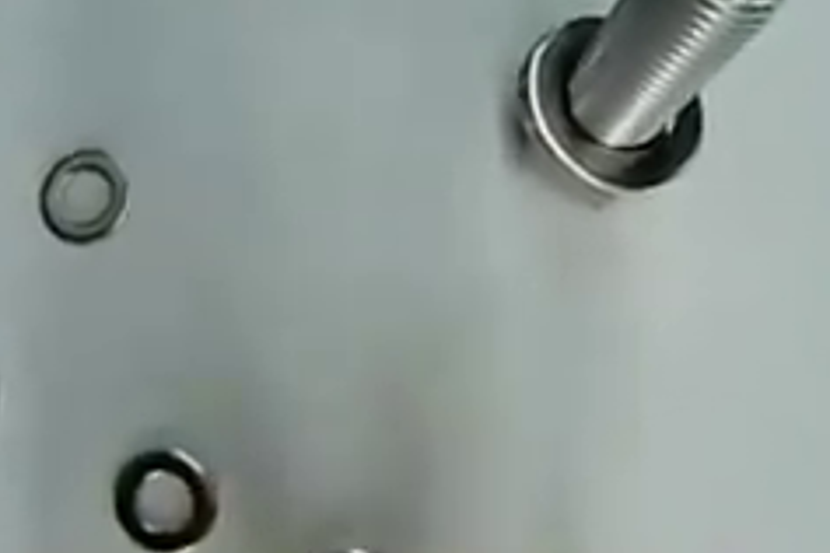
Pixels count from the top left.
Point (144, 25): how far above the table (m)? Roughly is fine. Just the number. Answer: 0.00
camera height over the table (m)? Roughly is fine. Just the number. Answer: 0.13
